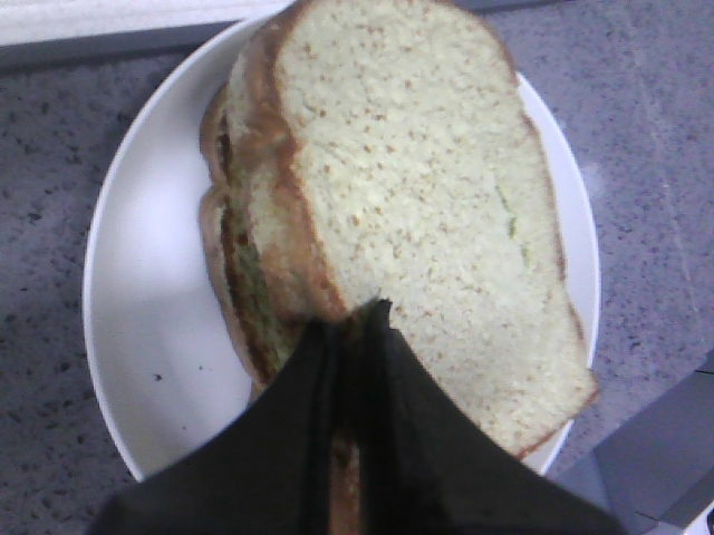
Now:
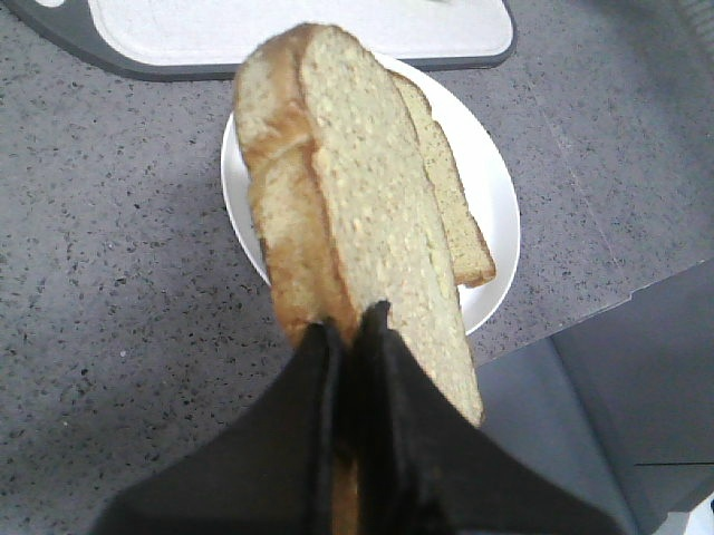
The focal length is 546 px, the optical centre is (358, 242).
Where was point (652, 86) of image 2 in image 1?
out of view
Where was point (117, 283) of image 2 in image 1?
out of view
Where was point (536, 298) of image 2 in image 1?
hidden
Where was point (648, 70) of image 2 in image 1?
out of view
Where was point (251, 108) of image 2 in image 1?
moved
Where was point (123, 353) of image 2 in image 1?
out of view
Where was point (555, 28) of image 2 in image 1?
out of view
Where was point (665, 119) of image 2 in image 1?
out of view
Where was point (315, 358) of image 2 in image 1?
on the gripper
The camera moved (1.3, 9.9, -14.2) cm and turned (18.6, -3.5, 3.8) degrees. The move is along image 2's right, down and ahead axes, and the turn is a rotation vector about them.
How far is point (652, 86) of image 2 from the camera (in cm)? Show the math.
In image 1: out of view, so can't triangulate
Depth by eye ≈ 50.0 cm
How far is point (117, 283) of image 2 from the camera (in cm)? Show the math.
In image 1: out of view, so can't triangulate
Depth by eye ≈ 25.0 cm
